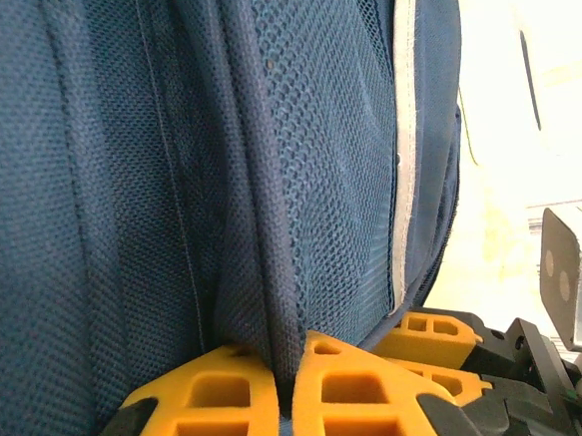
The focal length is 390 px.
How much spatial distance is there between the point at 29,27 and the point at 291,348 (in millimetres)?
69

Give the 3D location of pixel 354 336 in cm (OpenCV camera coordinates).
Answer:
(1.7, 3.2, 10.8)

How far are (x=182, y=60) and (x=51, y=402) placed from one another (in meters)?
0.064

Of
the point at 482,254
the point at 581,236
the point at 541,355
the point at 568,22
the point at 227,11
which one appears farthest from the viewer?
the point at 568,22

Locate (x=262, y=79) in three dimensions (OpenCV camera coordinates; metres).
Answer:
(-0.005, -0.024, 0.068)

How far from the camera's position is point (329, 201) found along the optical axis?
84mm

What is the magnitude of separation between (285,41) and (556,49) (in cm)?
69.9

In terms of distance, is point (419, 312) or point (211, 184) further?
point (419, 312)

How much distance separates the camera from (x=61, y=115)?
0.204 feet

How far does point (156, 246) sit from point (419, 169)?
91mm

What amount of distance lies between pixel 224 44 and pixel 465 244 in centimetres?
37.2

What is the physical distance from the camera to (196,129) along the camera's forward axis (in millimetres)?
78

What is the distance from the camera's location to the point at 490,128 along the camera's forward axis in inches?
16.59

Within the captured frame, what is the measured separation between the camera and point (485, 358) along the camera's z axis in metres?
0.166

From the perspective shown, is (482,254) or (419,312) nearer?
(419,312)

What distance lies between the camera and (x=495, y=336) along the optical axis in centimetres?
18.0

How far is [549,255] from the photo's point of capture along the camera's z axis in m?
0.156

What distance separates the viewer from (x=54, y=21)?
61 millimetres

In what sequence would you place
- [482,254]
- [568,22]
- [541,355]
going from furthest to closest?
[568,22]
[482,254]
[541,355]

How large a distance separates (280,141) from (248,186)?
1.0 cm

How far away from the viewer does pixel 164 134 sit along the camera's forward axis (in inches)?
3.16

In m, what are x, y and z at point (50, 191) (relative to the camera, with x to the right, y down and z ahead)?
(-0.038, -0.004, 0.060)

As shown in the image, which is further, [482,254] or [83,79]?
[482,254]
